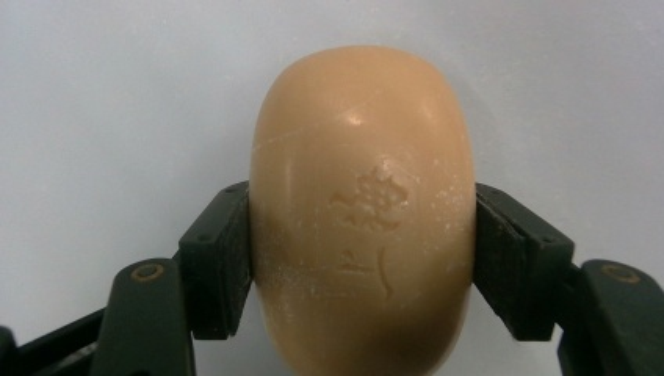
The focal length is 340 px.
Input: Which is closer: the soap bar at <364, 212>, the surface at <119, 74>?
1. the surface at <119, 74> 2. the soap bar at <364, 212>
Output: 2
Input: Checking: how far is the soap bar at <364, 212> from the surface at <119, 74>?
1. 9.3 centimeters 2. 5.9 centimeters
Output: 1
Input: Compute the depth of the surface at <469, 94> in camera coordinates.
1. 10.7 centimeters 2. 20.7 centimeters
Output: 1
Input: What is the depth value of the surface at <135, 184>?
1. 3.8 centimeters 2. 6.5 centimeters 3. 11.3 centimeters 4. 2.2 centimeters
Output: 3
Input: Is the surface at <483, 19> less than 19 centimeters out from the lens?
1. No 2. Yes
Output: 2
